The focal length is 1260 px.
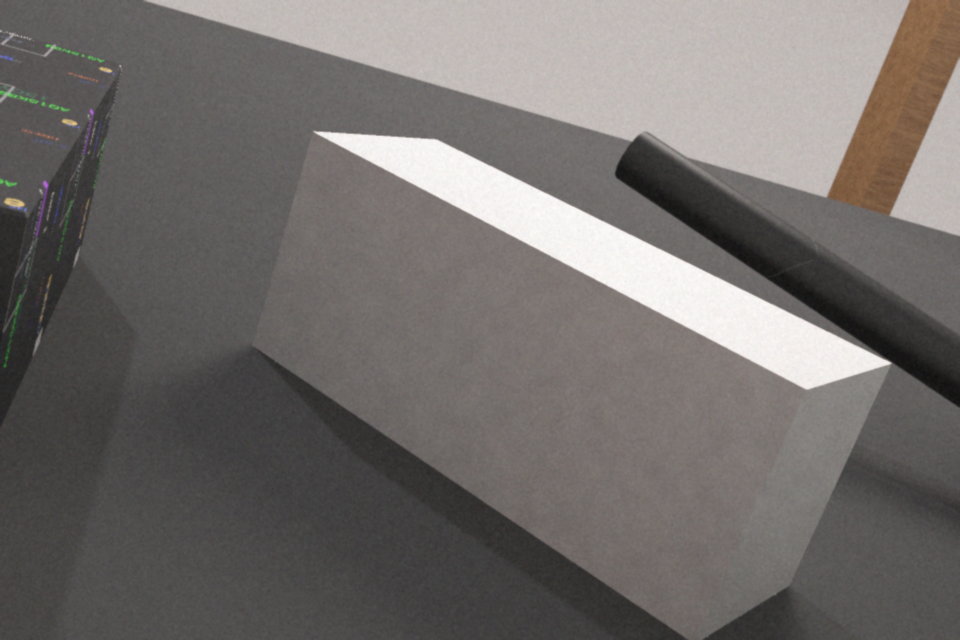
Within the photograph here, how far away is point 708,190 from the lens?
18.94 inches

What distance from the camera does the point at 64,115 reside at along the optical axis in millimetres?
307

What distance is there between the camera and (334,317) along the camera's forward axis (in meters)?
0.357

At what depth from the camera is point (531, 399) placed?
1.047 ft

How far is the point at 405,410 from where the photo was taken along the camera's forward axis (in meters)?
0.344

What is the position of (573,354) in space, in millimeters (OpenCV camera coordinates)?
(23, 9, 311)

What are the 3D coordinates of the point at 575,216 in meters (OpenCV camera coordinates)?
(0.028, -0.030, 0.363)

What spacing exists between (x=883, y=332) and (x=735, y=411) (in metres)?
0.194

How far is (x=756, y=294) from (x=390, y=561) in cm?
40.3

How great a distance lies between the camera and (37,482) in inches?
10.69

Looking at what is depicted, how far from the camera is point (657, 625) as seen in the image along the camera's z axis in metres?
0.299

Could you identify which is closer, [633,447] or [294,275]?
[633,447]

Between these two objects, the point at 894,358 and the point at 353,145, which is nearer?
the point at 353,145

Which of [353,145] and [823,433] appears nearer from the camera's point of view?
[823,433]

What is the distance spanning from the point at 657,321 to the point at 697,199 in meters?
0.195

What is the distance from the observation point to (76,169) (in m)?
0.313

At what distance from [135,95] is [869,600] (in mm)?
433

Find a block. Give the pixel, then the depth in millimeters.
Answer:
(567, 372), 312 millimeters
